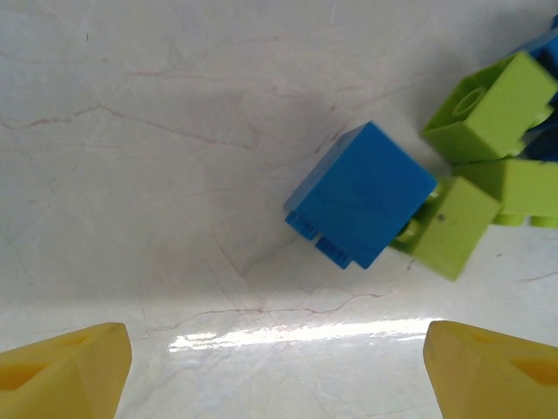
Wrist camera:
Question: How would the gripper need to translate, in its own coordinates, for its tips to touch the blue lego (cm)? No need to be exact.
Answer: My fingers reach the blue lego once I move 3cm right, 3cm up and 4cm forward.

